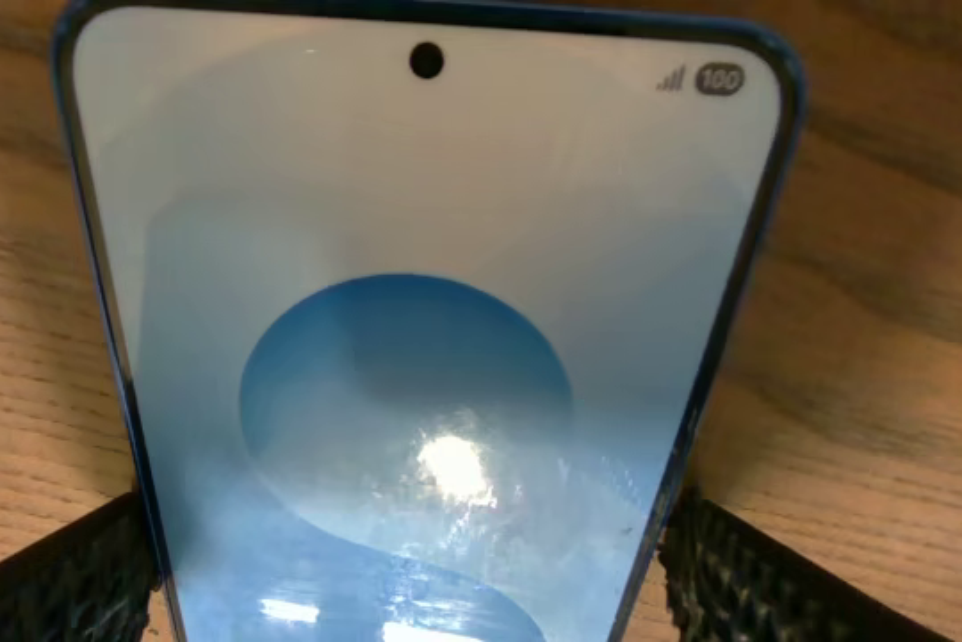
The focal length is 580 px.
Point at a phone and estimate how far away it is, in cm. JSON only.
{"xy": [426, 197], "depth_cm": 6.4}
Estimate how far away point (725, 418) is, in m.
0.085
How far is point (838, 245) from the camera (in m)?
0.073
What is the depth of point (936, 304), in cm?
7.6
